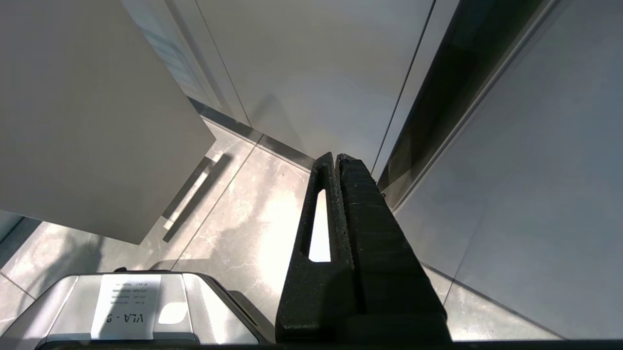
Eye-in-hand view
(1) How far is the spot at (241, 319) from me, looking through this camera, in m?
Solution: About 0.507m.
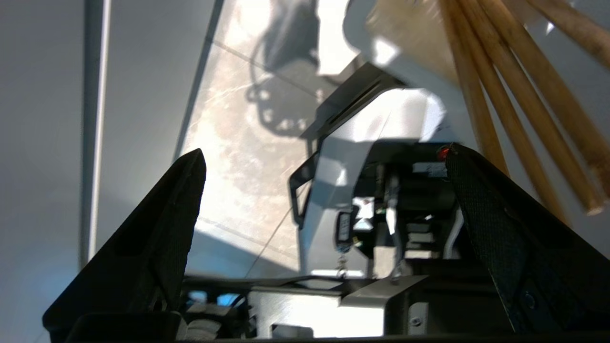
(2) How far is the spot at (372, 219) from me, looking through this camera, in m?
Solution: About 0.707m.
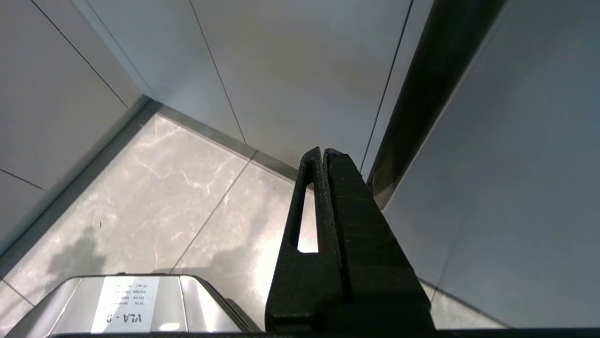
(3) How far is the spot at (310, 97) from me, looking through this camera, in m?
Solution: About 0.491m.
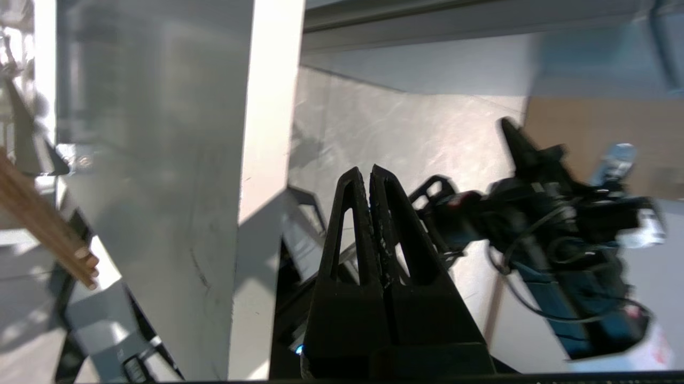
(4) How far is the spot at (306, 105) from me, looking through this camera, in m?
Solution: About 1.146m.
